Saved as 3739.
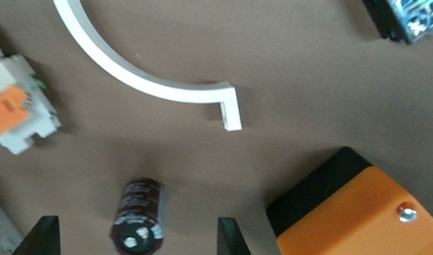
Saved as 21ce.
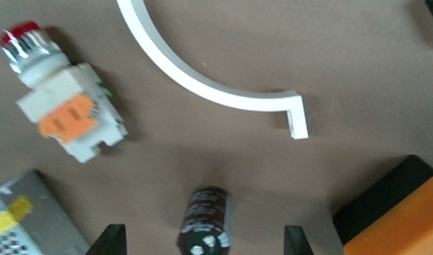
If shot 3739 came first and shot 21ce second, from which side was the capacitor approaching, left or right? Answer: Left
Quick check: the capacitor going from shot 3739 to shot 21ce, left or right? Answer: Right
